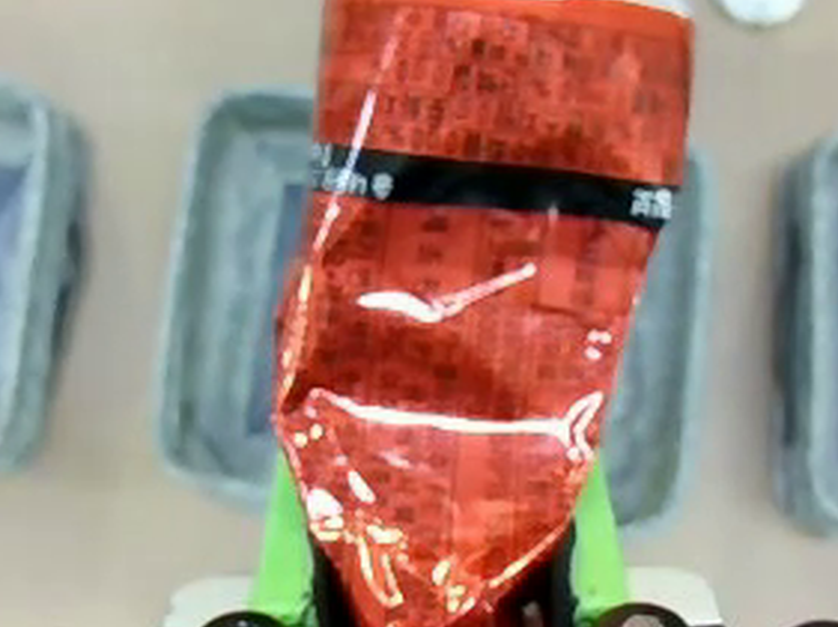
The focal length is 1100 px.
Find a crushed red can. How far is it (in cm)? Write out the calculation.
Pixel: (502, 97)
Edge pixels: (279, 381), (601, 428)
Apparent size = √((601 - 279)² + (428 - 381)²) = 325 px
Actual size ≈ 4.1 cm
Distance = focal length · actual size / apparent size = 1100 · 4.1 / 325 = 13.9 cm
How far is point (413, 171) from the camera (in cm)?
13.1
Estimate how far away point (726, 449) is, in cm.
61.8
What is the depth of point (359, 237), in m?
0.13
